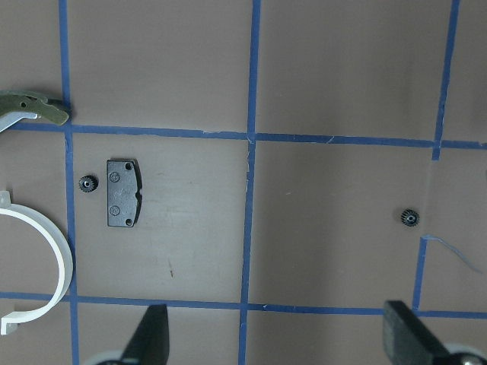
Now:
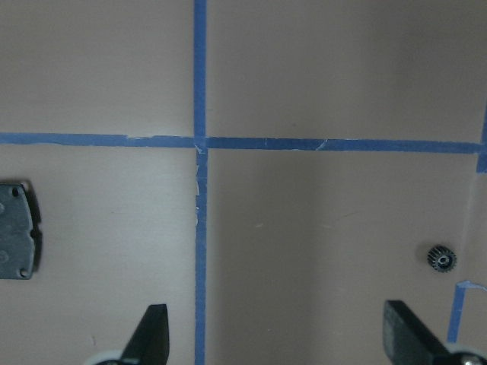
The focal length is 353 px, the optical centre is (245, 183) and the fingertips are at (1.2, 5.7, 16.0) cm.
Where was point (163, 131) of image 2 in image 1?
[227, 128]
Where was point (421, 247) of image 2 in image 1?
[397, 210]
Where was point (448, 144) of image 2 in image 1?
[412, 140]
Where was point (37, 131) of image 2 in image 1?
[144, 126]
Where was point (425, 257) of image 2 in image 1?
[399, 217]
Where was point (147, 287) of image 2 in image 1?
[210, 235]
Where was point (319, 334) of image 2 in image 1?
[328, 272]
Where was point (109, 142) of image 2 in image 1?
[191, 135]
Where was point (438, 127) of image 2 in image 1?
[406, 130]
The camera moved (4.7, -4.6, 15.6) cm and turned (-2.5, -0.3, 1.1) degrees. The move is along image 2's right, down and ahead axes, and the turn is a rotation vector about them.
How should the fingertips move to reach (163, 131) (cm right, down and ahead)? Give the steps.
Match in image 1: (227, 128)
Lens distortion: small
With the camera's turn undone = (227, 128) rotated by (2.5, 0.3, -1.1) degrees = (228, 112)
Disparity in x = 228 − 163 = 65 px
Pixels from centre = 228 − 245 = -17 px
Depth = (focal length × move right − pixels from centre × move ahead) / disparity = (353 × 4.7 − (-17) × 15.6) / 65 = (1659.1 − (-265.2)) / 65 = 1924.3 / 65 = 29.6 cm
Right of the camera = (x − centre x) × depth / focal length = (163 − 245) × 29.6 / 353 = -6.9 cm
Down from the camera = (y − centre y) × depth / focal length = (131 − 183) × 29.6 / 353 = -4.4 cm
From the fingertips = (right, down, depth) − fingertips = (-6.9, -4.4, 29.6) − (1.2, 5.7, 16.0) = (-8.1, -10.1, 13.6) cm
If I closed now, would that point be between the fingertips? no
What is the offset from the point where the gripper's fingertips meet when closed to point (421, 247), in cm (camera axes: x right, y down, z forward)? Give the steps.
Match in image 1: (397, 210)
Lens distortion: small
With the camera's turn undone = (397, 210) rotated by (2.5, 0.3, -1.1) degrees = (399, 192)
Disparity in y = 192 − 247 = -55 px
Pixels from centre = 192 − 183 = 9 px
Depth = (focal length × move down − pixels from centre × move ahead) / disparity = (353 × (-4.6) − 9 × 15.6) / (-55) = (-1623.8 − 140.4) / (-55) = -1764.2 / (-55) = 32.1 cm
Right of the camera = (x − centre x) × depth / focal length = (421 − 245) × 32.1 / 353 = 16.0 cm
Down from the camera = (y − centre y) × depth / focal length = (247 − 183) × 32.1 / 353 = 5.8 cm
From the fingertips = (right, down, depth) − fingertips = (16.0, 5.8, 32.1) − (1.2, 5.7, 16.0) = (14.8, 0.1, 16.1) cm
If I closed now, would that point be between the fingertips? no
